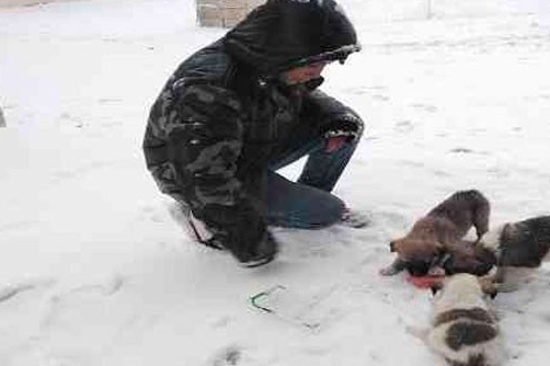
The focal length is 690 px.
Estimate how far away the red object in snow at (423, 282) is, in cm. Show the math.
Endpoints: (408, 280), (443, 280)
Actual span ≈ 16.3 cm
Apparent span = 443 − 408 = 35 px
Depth = focal length × actual span / apparent span = 690 × 16.3 / 35 = 321.3 cm
